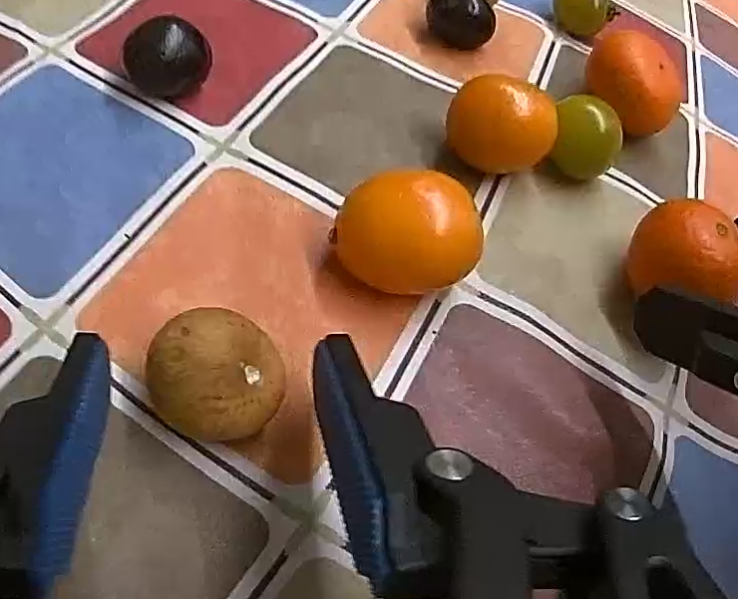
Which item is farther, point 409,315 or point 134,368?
point 409,315

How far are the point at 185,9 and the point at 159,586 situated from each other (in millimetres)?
198

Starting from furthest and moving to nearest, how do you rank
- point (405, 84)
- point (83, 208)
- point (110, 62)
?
point (405, 84) > point (110, 62) > point (83, 208)

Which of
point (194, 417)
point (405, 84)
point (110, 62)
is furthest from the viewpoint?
point (405, 84)

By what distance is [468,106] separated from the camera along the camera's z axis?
0.176 m

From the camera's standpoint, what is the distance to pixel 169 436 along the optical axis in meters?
0.130

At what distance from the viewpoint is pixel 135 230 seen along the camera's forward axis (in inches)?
6.05

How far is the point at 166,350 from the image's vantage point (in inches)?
4.59

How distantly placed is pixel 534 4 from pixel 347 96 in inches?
5.14

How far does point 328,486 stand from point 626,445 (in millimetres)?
82

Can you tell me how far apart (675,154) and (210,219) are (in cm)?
18.7

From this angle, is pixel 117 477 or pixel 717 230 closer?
pixel 117 477

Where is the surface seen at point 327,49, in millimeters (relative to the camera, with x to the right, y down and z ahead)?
(-13, -91, 211)

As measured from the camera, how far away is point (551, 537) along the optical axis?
80mm

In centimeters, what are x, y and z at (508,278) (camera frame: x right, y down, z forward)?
(4.0, -0.5, 17.4)

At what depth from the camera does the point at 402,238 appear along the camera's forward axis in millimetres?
144

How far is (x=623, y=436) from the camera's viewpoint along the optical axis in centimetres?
15.6

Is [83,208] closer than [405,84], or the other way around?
[83,208]

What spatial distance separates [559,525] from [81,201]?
142 mm

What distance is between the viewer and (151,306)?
14.4 cm

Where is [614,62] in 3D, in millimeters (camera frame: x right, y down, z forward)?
(95, -80, 202)

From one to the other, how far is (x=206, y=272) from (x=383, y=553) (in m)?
0.098

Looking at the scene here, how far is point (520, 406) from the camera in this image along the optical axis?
15.4cm
